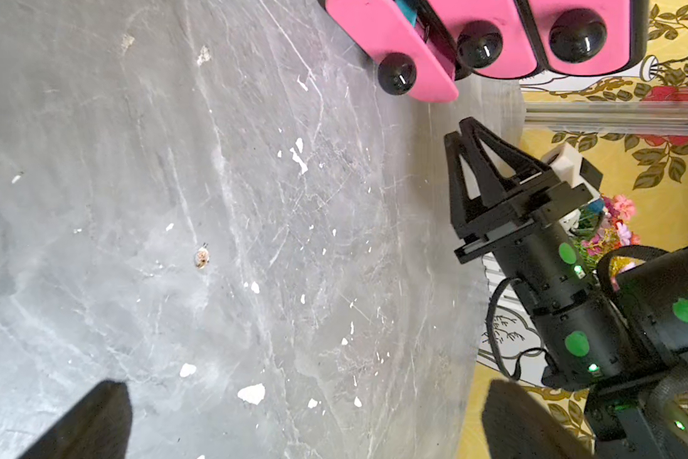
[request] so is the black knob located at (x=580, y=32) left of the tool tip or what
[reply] no
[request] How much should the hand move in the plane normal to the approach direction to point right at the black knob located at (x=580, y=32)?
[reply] right: 159 mm, then up: 44 mm
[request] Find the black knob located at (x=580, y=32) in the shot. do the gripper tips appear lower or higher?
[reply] lower
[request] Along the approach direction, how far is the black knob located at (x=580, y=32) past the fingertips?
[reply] 182 mm
